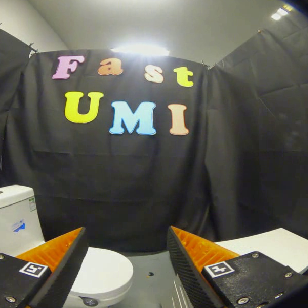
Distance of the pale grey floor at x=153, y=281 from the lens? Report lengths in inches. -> Approximately 27.7 in
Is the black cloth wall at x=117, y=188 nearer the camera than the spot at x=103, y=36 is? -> Yes
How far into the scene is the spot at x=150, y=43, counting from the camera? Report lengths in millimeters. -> Approximately 2436 mm
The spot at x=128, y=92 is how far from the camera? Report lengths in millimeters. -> Approximately 1291 mm
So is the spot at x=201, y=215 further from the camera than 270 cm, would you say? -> No
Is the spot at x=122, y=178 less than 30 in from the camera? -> No
